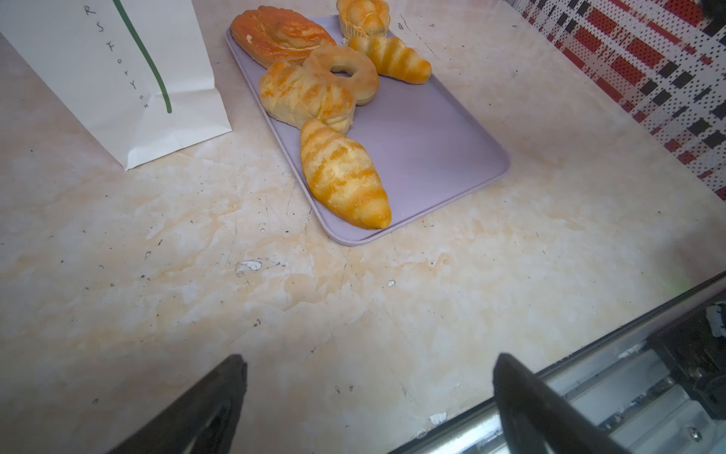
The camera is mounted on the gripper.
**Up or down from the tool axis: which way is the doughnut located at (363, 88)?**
up

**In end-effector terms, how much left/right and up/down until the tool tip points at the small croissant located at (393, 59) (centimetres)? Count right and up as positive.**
(4.1, 12.2)

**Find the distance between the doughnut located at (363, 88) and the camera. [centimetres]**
33.3

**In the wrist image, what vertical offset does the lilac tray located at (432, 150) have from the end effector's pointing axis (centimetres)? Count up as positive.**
1.9

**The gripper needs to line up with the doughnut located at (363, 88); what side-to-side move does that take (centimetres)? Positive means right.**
-0.2

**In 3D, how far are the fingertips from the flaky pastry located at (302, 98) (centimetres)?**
26.7

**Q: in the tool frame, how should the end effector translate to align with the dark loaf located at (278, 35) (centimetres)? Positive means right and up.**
(-11.4, 14.5)

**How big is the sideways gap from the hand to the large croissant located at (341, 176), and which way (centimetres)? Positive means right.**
-2.3

